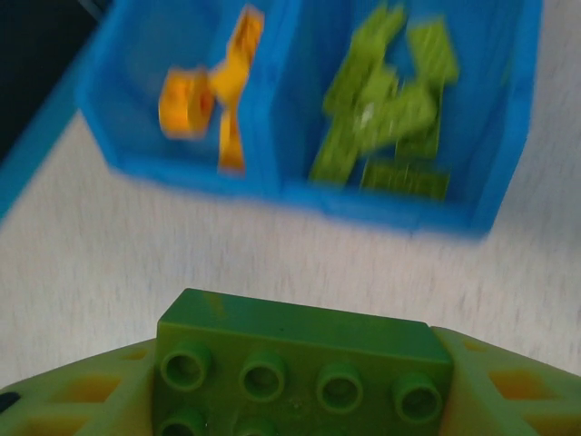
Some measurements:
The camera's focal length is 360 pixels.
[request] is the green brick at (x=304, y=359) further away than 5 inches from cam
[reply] No
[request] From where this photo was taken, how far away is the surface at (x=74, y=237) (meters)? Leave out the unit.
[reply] 0.371
